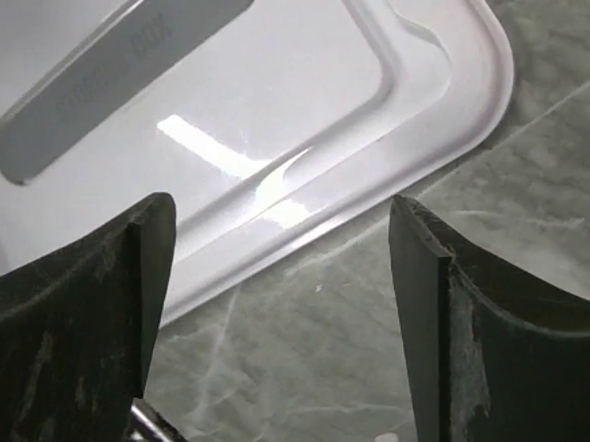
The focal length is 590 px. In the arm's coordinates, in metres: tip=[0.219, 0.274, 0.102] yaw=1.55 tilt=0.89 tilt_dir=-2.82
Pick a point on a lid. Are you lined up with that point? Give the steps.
Lid: pixel (223, 43)
Where the gripper would land if lowered vertically: (379, 173)
Gap right in the picture ~ -0.070 m
Gap up in the picture ~ 0.055 m
Picture right, in the arm's axes = (cos(yaw), sin(yaw)) = (cos(1.55), sin(1.55)) = (0.021, 1.000)
Picture up, in the arm's axes = (-sin(yaw), cos(yaw)) = (-1.000, 0.021)
Move = gap right * picture right + gap up * picture up = -0.070 * (0.021, 1.000) + 0.055 * (-1.000, 0.021) = (-0.056, -0.069) m
Goal = tip + move = (0.219, 0.274) + (-0.056, -0.069) = (0.163, 0.205) m
Length of the move = sqrt((-0.056)**2 + (-0.069)**2) = 0.089 m
Lined up (within 0.02 m)? 0.089 >= 0.02, so no
